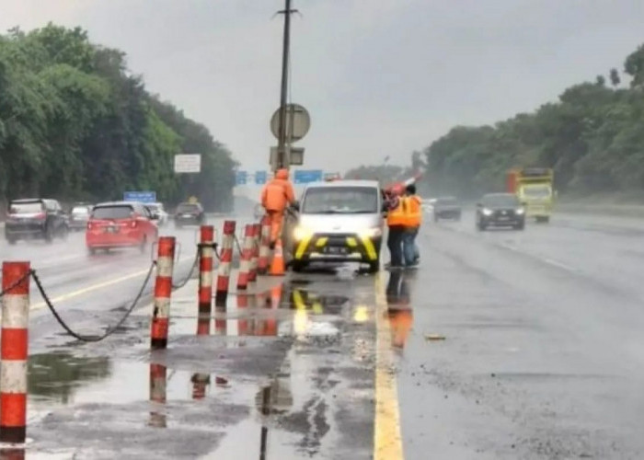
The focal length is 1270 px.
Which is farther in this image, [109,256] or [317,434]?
[109,256]

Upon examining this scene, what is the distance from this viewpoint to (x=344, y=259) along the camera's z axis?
83.1 feet

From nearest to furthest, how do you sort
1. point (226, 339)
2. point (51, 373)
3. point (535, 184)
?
point (51, 373) < point (226, 339) < point (535, 184)

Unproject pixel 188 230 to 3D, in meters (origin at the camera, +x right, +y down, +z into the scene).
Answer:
(-7.20, 0.02, 68.56)

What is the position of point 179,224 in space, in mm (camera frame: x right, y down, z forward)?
(-8299, -295, 74438)

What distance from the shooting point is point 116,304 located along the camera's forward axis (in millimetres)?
17094

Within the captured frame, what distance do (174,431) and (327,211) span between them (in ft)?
61.2

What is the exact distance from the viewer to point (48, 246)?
43.4 meters

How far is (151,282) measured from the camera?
2170 cm

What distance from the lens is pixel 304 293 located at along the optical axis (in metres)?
18.6

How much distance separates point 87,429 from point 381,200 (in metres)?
19.2

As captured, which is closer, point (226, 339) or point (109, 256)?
point (226, 339)

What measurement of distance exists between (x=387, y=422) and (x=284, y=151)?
1904 centimetres

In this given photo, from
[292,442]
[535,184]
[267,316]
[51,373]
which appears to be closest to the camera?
[292,442]

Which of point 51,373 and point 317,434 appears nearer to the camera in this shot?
point 317,434

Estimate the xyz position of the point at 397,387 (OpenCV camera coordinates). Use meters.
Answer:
(0.57, 1.18, 9.55)

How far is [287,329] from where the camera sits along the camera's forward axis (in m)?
13.4

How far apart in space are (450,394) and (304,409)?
53.4 inches

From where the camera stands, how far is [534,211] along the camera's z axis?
7088 centimetres

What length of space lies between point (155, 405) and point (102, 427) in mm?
824

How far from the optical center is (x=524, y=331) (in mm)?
13641

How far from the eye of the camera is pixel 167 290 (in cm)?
1180

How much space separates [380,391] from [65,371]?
103 inches
